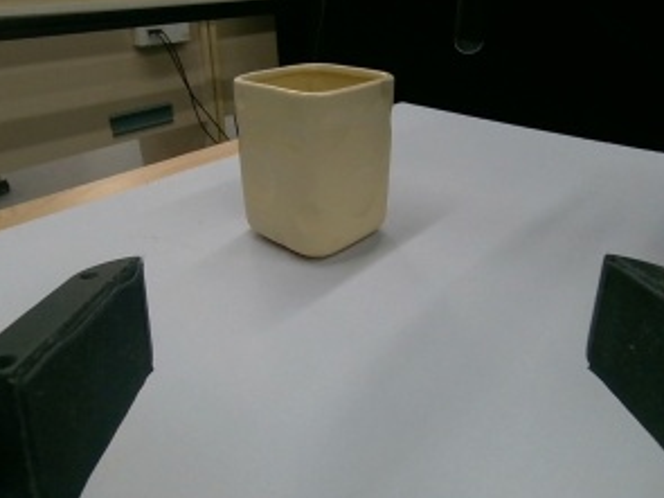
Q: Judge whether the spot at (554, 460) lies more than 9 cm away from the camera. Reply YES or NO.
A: YES
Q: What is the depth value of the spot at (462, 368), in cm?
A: 23.8 cm
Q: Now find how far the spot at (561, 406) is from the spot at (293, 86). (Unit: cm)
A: 25.7 cm
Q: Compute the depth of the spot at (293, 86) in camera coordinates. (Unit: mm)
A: 343 mm
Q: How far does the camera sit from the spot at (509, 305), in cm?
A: 28.2 cm
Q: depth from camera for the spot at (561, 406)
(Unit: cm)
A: 21.8 cm
